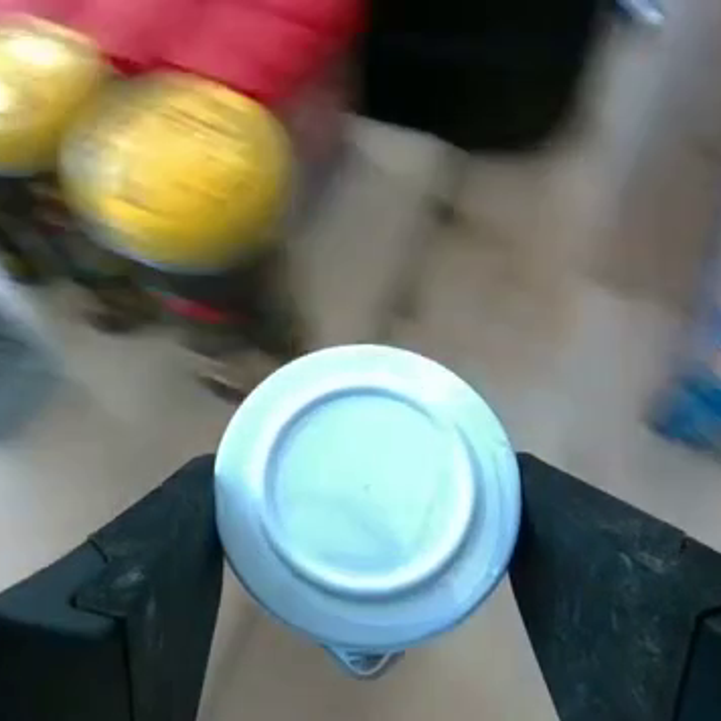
[request] Compute the depth of the white-lidded spice jar located at (367, 497) in camera coordinates. A rough figure will do.
[reply] About 10 cm
[request] The white-lidded spice jar located at (367, 497) width? A rough figure will do.
[reply] About 5 cm
